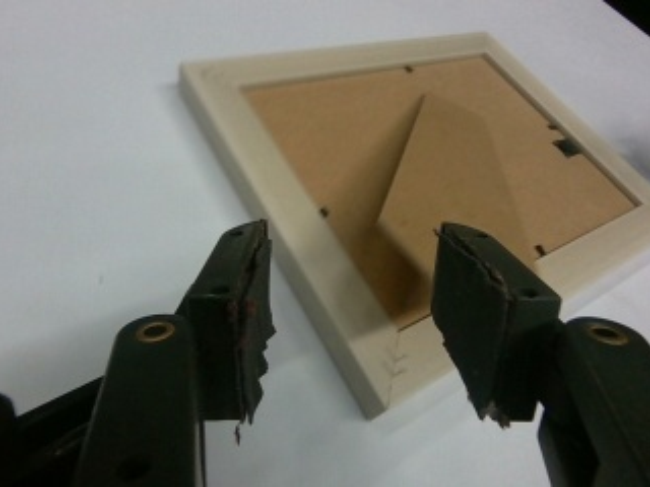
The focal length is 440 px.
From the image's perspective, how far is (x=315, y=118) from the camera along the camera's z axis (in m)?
0.25

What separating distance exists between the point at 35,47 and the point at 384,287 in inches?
9.08

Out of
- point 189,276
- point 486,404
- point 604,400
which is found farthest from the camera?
point 189,276

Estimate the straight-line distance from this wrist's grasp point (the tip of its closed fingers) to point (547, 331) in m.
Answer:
0.05

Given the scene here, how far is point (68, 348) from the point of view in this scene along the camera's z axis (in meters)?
0.16

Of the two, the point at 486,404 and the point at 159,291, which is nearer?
the point at 486,404

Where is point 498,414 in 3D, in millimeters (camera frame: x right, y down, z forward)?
(32, 31, 81)

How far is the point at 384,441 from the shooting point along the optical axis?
0.17 metres

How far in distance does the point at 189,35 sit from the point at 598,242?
275 millimetres

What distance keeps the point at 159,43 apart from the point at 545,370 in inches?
11.02

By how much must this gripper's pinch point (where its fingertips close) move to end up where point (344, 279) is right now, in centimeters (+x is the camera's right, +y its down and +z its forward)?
(0.2, 0.8, 7.5)

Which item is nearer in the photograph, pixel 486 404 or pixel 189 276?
pixel 486 404

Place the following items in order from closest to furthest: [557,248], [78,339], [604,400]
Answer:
[604,400], [78,339], [557,248]

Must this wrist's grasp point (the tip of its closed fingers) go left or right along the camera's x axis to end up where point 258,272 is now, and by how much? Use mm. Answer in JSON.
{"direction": "left", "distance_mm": 20}

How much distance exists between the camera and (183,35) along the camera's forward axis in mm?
280

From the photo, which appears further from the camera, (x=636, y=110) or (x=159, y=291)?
(x=636, y=110)

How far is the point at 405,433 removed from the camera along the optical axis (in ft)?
0.57

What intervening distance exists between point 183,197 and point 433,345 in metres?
0.13

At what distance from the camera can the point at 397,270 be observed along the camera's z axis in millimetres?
202

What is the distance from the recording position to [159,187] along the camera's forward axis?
0.686 ft

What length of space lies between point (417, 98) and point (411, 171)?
9.5cm

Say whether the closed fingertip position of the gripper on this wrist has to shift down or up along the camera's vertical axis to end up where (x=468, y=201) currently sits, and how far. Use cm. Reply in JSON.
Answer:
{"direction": "up", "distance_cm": 2.7}

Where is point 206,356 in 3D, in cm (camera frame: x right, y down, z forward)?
(-2.1, 1.9, 7.5)

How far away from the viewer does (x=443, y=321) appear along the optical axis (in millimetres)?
101

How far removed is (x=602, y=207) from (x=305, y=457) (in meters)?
0.23

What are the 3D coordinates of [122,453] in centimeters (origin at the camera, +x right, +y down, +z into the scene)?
(-2.3, 2.3, 4.8)

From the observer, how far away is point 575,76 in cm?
39.5
